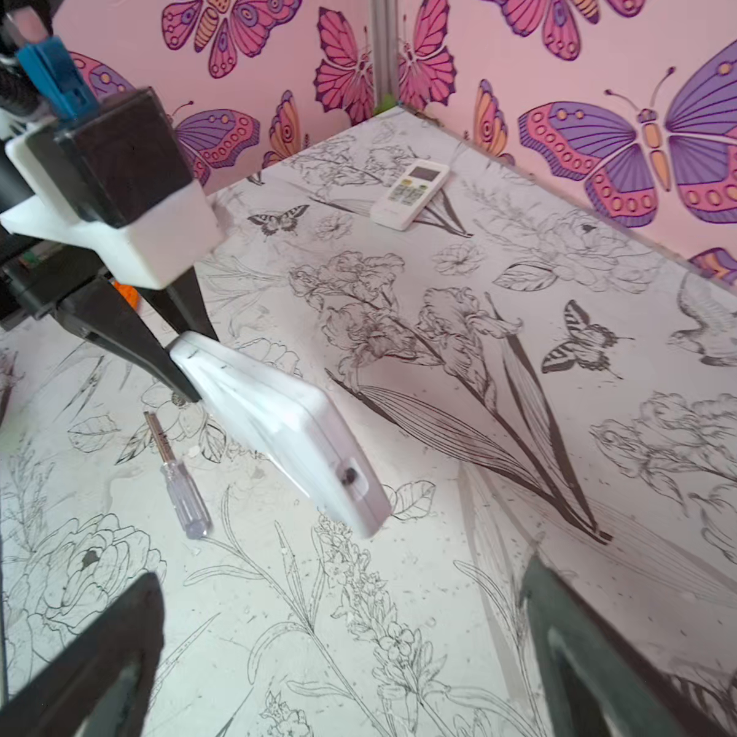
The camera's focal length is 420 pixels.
What's the along-axis gap between the gripper tips and the white remote? Answer in meters. Answer: 0.03
Looking down from my wrist, is the white remote off to my left? True or false? Answer: True
